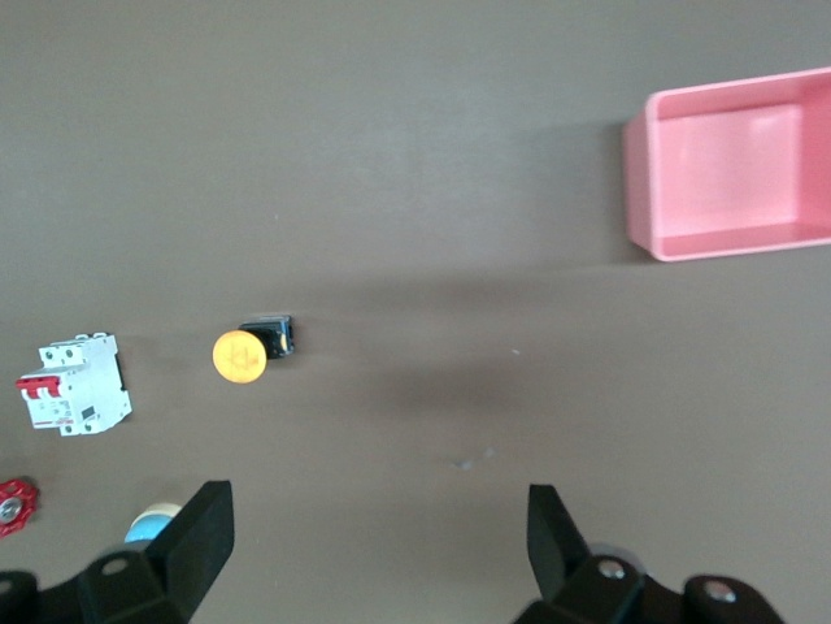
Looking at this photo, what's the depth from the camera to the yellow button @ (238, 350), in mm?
361mm

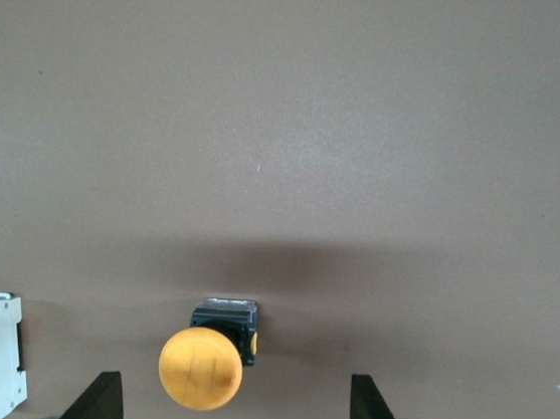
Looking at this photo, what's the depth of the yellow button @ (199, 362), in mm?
175mm

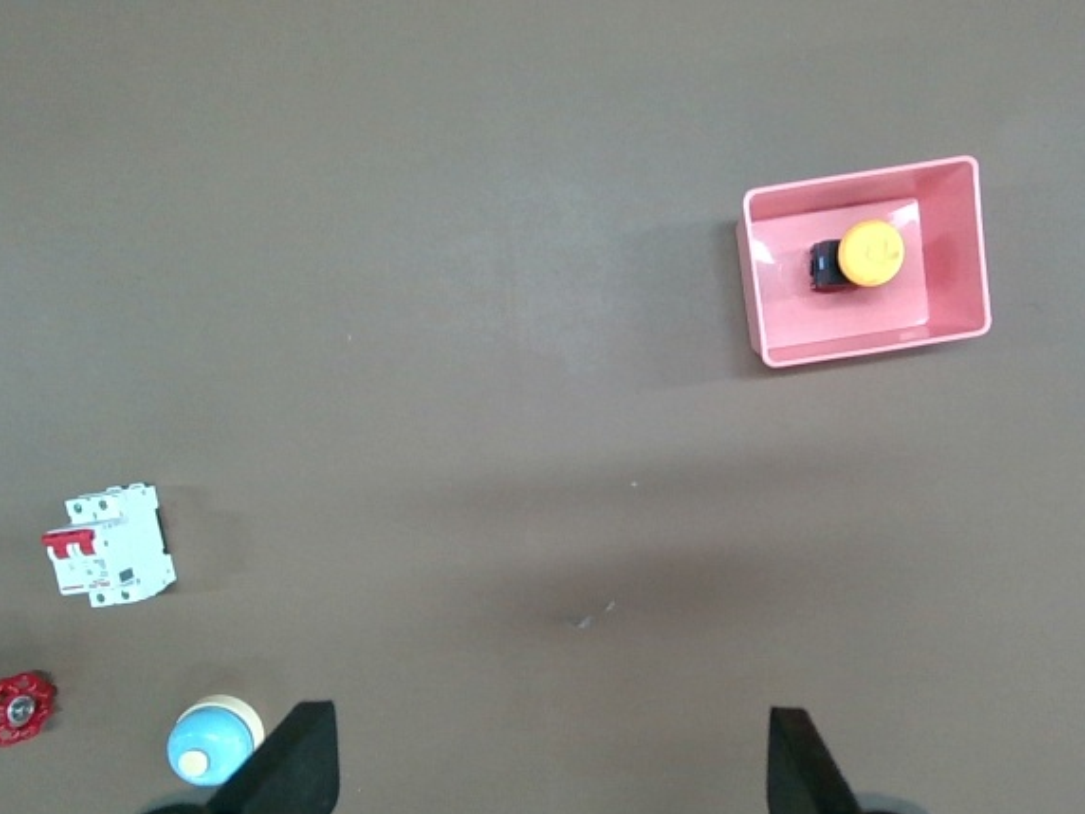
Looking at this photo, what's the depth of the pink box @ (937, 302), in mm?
507mm

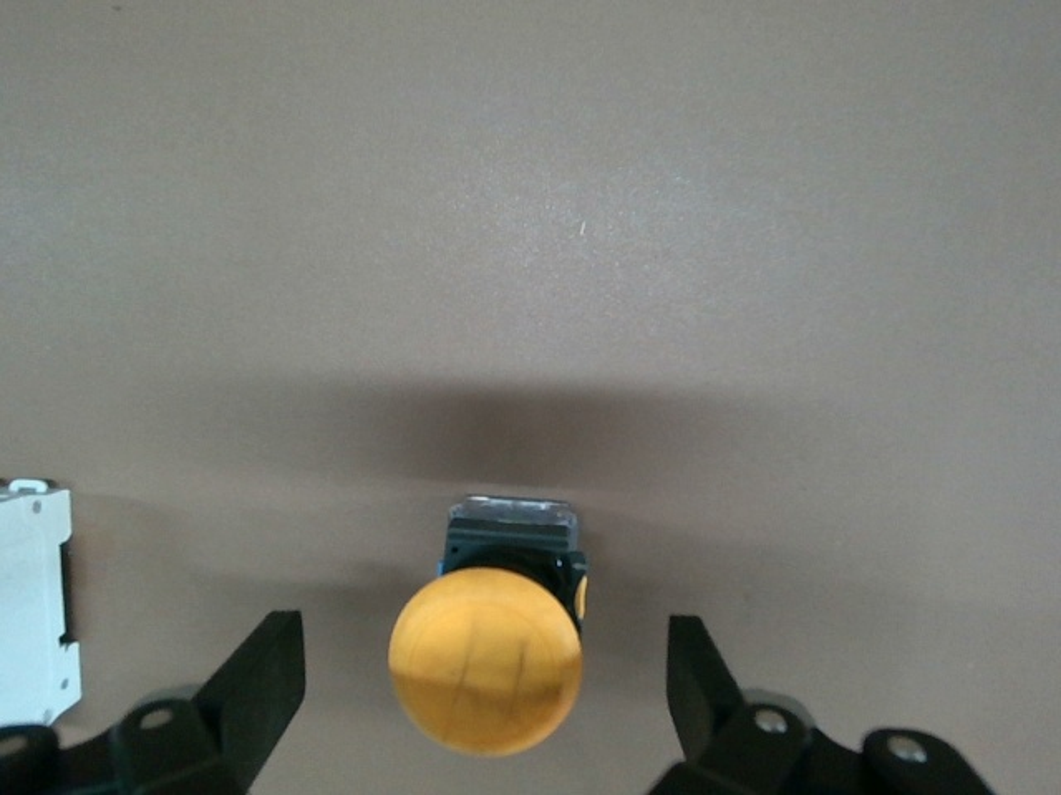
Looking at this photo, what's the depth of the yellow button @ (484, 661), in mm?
125mm

